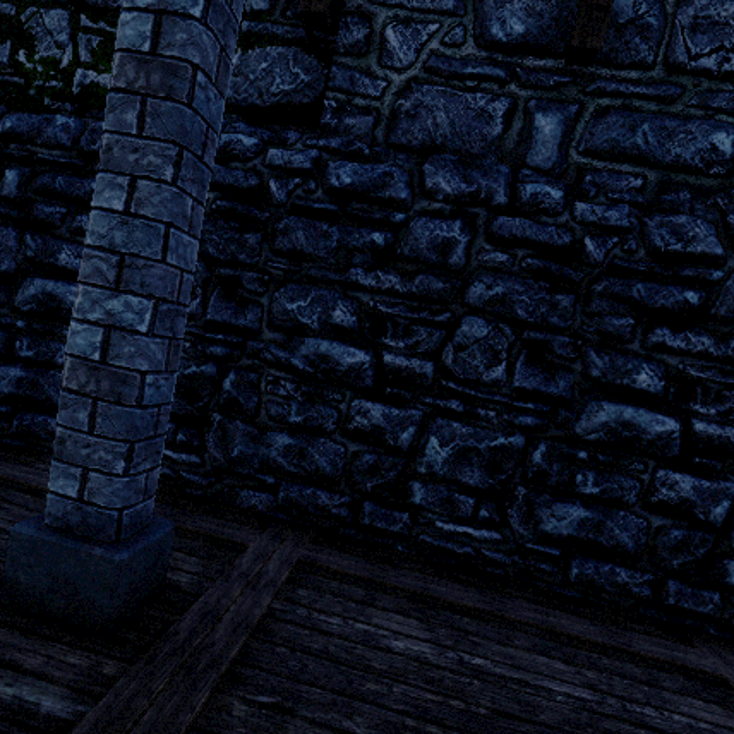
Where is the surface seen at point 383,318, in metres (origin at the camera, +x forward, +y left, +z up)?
(4.22, -0.11, 0.35)

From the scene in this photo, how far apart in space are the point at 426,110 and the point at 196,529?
11.9 feet

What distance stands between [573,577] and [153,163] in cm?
369

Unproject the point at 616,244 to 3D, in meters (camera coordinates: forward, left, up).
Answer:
(4.20, -1.78, 0.85)

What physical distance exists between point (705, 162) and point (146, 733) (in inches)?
196

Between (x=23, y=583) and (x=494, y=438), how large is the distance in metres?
3.04

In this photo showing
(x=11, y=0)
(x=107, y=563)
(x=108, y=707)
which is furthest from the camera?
(x=11, y=0)

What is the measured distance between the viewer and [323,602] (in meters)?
3.00

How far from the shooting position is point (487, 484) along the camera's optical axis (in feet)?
13.2

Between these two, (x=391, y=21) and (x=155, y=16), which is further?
(x=391, y=21)

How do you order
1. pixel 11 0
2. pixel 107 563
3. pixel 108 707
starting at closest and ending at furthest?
pixel 108 707
pixel 107 563
pixel 11 0

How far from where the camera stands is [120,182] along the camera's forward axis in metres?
2.25

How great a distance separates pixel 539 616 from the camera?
3452 millimetres

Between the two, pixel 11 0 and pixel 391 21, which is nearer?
pixel 391 21

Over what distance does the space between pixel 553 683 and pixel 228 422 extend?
9.18 ft

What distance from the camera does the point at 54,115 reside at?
481 centimetres

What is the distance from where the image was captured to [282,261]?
4.29 metres

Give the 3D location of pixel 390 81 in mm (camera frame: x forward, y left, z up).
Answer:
(4619, -159, 2214)

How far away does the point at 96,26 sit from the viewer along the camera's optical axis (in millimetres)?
4984

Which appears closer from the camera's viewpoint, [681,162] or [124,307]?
[124,307]

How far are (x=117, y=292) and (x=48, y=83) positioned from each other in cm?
400

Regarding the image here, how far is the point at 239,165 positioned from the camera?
4.40m

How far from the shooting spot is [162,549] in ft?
8.39
